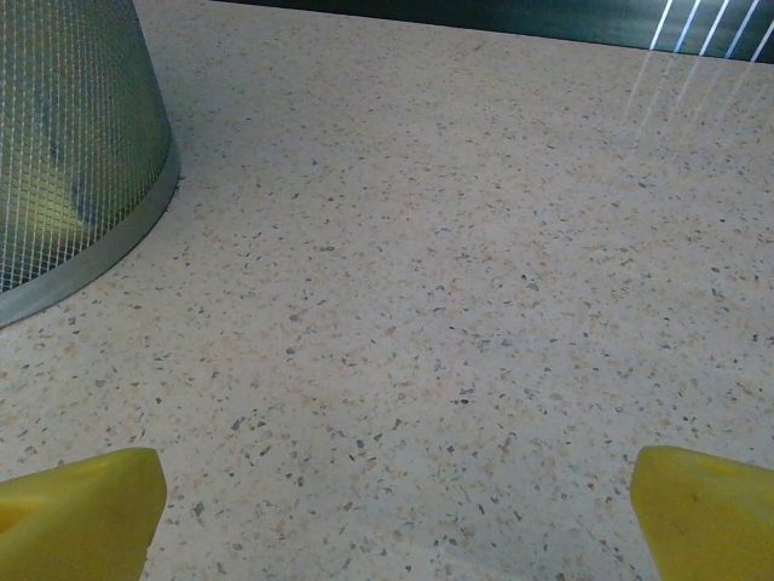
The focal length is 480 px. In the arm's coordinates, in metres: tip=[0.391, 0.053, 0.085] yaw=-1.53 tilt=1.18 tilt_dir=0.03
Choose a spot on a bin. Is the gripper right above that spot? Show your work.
Bin: at (67, 145)
Where the gripper would land: (393, 559)
Offset right in the image ≈ -0.126 m
Offset up in the image ≈ 0.130 m
Image right, in the arm's axes = (cos(yaw), sin(yaw)) = (cos(-1.53), sin(-1.53)) = (0.041, -0.999)
Image up, in the arm's axes = (-sin(yaw), cos(yaw)) = (0.999, 0.041)
Move = offset right · image right + offset up · image up = -0.126 · (0.041, -0.999) + 0.130 · (0.999, 0.041) = (0.125, 0.131) m
Target = tip + move = (0.391, 0.053) + (0.125, 0.131) = (0.516, 0.184) m
Distance to move = √(0.125² + 0.131²) = 0.181 m
Lined up (within 0.02 m)? 0.181 ≥ 0.02, so no
